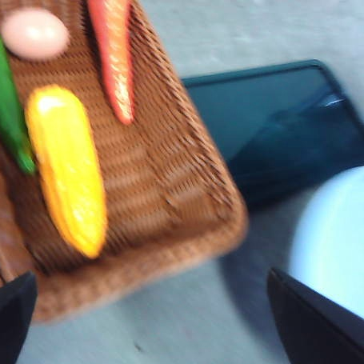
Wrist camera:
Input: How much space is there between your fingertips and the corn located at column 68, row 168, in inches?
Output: ~7 in
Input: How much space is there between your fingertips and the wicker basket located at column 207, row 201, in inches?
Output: ~8 in
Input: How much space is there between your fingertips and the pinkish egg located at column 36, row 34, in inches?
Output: ~12 in
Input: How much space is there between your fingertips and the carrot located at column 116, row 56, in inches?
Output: ~11 in
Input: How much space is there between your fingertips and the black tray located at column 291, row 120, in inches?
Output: ~15 in
